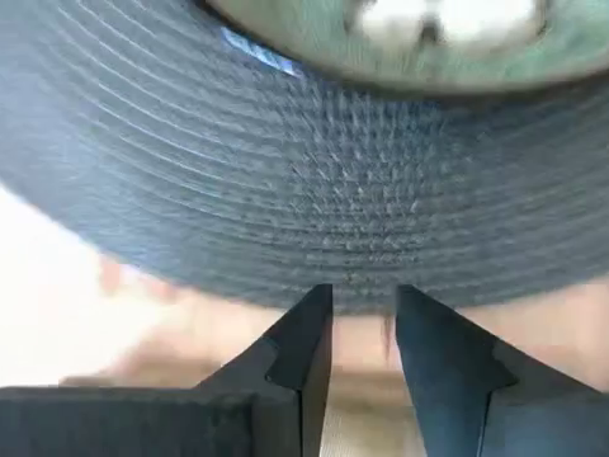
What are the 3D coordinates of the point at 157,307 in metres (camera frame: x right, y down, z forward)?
(-0.051, 0.028, 0.146)

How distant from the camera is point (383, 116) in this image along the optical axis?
0.13 metres

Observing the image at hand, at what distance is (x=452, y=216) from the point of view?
0.13 m

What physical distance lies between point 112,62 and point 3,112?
0.148 ft

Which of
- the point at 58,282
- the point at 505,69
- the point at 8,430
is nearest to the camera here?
the point at 8,430

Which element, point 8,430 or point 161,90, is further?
point 161,90

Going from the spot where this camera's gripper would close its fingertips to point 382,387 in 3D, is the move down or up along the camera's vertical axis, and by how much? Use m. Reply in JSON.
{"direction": "down", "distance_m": 0.031}

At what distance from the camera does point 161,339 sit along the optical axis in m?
0.15

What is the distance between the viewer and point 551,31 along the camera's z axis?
0.390 feet

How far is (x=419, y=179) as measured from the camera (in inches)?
5.10

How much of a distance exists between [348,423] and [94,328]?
3.82 inches

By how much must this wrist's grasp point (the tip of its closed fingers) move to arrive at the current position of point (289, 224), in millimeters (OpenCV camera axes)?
(-20, -22, 29)

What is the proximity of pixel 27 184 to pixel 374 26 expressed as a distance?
13.2cm

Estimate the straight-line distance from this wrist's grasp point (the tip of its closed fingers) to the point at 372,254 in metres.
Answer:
0.03

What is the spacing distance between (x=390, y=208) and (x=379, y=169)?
1.3 cm

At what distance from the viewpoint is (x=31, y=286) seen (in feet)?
0.52

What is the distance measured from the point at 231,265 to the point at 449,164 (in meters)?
0.08

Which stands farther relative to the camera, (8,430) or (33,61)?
(33,61)

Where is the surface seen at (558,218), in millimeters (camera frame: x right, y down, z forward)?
(81, -3, 126)

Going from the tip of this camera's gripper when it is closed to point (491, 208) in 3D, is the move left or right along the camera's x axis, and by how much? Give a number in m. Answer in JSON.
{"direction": "right", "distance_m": 0.044}

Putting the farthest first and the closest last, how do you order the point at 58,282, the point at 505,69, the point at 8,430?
the point at 58,282, the point at 505,69, the point at 8,430

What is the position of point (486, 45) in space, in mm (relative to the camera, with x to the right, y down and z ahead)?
(55, -55, 121)

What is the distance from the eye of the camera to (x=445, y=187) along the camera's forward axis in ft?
0.42

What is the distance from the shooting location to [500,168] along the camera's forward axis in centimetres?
12.6

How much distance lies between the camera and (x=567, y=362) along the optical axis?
0.13 metres

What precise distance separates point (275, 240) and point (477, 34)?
0.09 metres
